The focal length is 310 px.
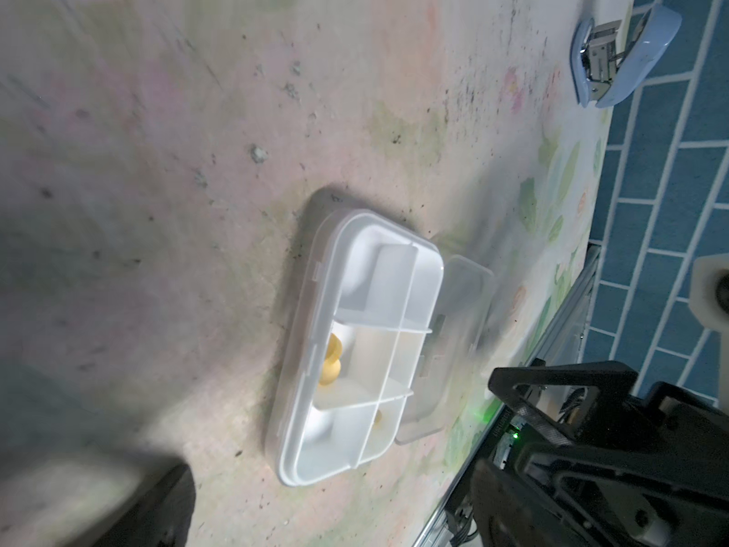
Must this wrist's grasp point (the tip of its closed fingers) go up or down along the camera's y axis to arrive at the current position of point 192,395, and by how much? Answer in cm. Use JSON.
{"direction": "up", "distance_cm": 2.4}

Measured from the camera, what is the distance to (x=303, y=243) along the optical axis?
0.324 feet

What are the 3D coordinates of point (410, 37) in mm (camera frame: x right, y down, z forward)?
(15, -77, 114)

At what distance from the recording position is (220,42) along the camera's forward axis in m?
0.071

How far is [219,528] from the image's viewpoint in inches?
3.84

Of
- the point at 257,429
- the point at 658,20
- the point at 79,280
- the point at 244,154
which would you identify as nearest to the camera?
the point at 79,280

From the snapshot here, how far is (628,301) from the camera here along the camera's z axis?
50.7cm

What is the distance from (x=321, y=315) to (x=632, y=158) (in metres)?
0.487

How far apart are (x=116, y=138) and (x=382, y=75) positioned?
83 millimetres

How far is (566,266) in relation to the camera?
0.374 meters

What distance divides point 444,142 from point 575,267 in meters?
0.348

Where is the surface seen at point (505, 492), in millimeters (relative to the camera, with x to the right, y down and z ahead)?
(35, 51, 77)

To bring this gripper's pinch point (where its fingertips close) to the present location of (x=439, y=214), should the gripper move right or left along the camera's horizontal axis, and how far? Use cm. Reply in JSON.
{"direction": "right", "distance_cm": 4.5}

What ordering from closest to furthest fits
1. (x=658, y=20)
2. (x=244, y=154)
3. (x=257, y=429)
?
(x=244, y=154) < (x=257, y=429) < (x=658, y=20)

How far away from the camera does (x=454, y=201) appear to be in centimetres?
16.2

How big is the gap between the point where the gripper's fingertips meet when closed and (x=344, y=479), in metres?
0.070

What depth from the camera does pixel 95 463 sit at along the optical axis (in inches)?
2.61

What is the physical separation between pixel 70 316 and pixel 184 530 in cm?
6.2

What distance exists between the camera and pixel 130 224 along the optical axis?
6.4 centimetres

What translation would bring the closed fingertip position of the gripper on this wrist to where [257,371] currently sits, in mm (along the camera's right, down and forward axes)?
(-25, -26, 4)

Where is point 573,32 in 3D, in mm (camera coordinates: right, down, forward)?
(129, -141, 218)

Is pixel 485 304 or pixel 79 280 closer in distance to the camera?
pixel 79 280

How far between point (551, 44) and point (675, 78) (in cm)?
27.8

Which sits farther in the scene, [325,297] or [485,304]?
[485,304]

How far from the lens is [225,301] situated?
84 mm

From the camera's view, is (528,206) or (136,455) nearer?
(136,455)

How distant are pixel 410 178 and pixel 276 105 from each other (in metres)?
0.065
